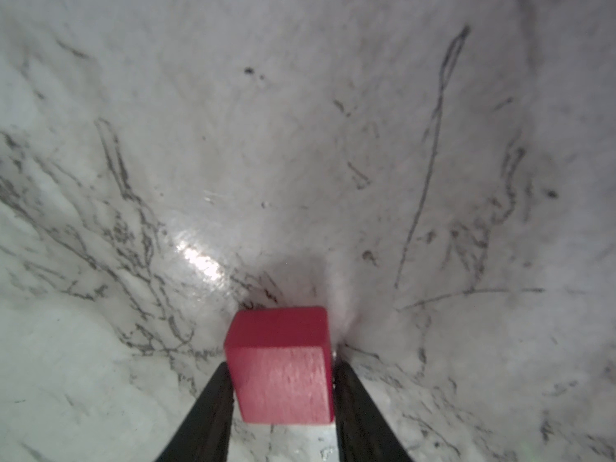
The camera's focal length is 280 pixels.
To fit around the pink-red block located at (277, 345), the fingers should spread 0.030m.
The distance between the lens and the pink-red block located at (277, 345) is 0.079m.
